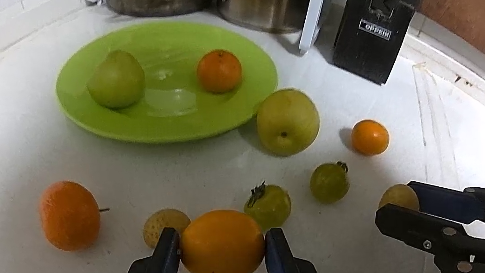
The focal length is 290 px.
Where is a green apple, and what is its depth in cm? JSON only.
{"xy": [288, 121], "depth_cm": 19.7}
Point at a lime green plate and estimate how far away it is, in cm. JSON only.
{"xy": [174, 108], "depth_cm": 24.5}
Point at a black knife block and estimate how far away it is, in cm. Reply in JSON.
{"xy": [370, 35], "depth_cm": 29.8}
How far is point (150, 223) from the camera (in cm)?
15.6
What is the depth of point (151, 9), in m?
0.388
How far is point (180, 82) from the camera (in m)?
0.274
